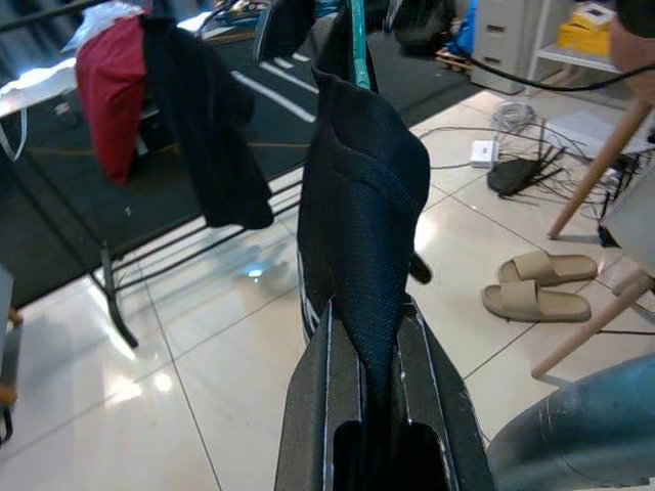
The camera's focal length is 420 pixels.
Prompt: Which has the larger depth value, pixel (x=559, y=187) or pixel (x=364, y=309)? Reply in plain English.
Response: As for pixel (x=559, y=187) and pixel (x=364, y=309), the farther away is pixel (x=559, y=187).

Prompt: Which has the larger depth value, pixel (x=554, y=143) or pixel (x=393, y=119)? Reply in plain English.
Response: As for pixel (x=554, y=143) and pixel (x=393, y=119), the farther away is pixel (x=554, y=143).

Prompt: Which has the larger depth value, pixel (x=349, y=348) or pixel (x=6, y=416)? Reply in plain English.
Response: As for pixel (x=349, y=348) and pixel (x=6, y=416), the farther away is pixel (x=6, y=416).

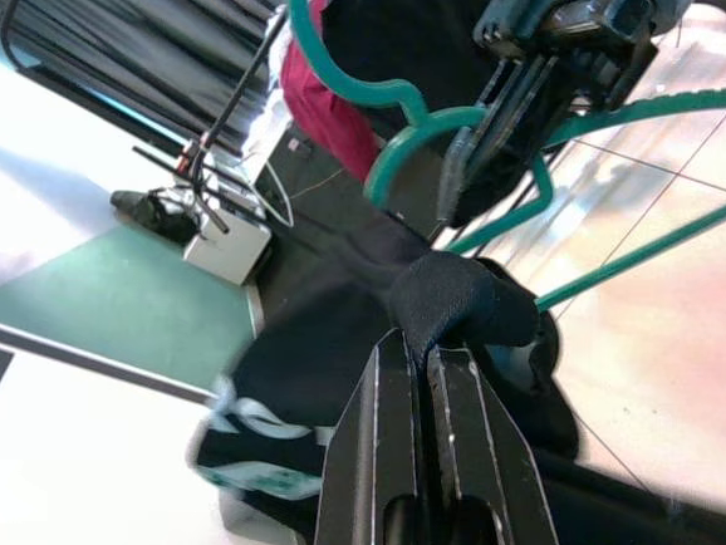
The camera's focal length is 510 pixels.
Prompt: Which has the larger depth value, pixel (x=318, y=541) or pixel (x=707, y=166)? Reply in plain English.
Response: As for pixel (x=318, y=541) and pixel (x=707, y=166), the farther away is pixel (x=707, y=166).

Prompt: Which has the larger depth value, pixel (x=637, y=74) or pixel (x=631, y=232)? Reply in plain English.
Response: As for pixel (x=637, y=74) and pixel (x=631, y=232), the farther away is pixel (x=631, y=232).

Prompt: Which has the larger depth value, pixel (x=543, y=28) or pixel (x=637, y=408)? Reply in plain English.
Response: As for pixel (x=543, y=28) and pixel (x=637, y=408), the farther away is pixel (x=637, y=408).

